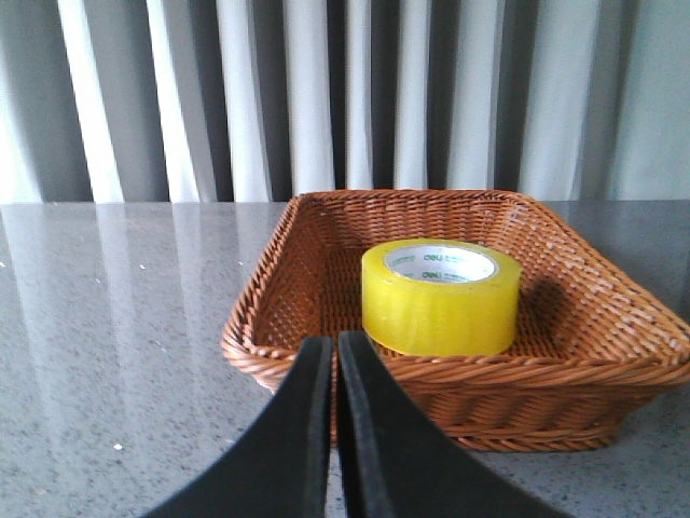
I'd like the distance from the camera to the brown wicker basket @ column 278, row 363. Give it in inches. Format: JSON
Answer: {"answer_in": 9.7}
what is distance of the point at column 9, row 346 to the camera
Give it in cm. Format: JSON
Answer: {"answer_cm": 39.5}
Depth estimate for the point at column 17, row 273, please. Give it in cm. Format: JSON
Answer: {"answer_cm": 53.0}
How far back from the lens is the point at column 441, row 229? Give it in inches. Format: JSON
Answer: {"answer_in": 21.6}
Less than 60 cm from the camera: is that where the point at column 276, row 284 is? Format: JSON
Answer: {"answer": true}
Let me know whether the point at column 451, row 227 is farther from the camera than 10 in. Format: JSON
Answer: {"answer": true}
